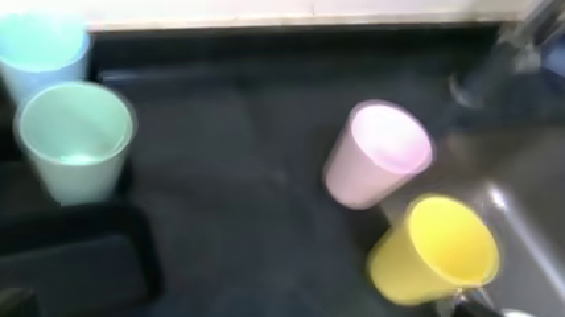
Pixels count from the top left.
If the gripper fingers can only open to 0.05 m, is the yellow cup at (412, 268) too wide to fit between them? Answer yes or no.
yes
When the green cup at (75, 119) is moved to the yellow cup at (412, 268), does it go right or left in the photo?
right
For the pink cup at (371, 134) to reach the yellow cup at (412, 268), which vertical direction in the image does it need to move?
down
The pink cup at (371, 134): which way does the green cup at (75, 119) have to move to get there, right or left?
right
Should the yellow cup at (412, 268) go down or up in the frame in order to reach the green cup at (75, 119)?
up
